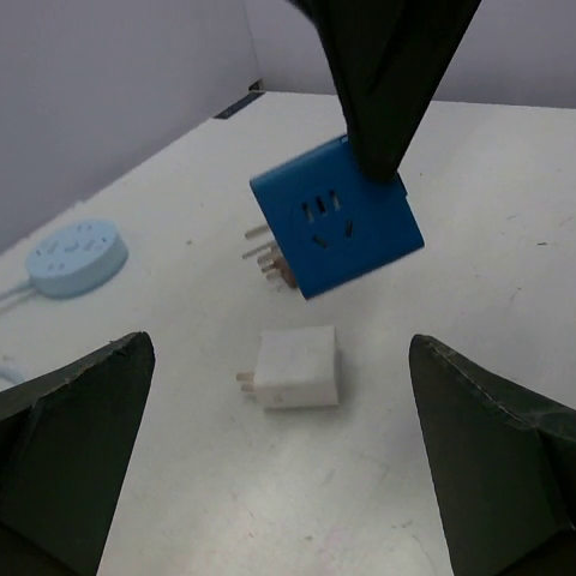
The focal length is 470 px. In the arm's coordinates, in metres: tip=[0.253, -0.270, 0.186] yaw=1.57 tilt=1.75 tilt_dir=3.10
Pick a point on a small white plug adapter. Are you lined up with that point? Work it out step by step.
Small white plug adapter: pixel (295, 375)
Going straight down, the gripper lands at: (352, 557)
Error right in the image ≈ -0.025 m
Error up in the image ≈ 0.105 m
Image right, in the arm's axes = (cos(yaw), sin(yaw)) = (cos(1.57), sin(1.57)) = (0.001, 1.000)
Image up, in the arm's axes = (-sin(yaw), cos(yaw)) = (-1.000, 0.001)
Move = error right * image right + error up * image up = -0.025 * (0.001, 1.000) + 0.105 * (-1.000, 0.001) = (-0.105, -0.025) m
Target = tip + move = (0.253, -0.270) + (-0.105, -0.025) = (0.148, -0.295) m
Length of the move = sqrt((-0.105)^2 + (-0.025)^2) = 0.108 m
Lined up (within 0.02 m)? 0.108 >= 0.02, so no
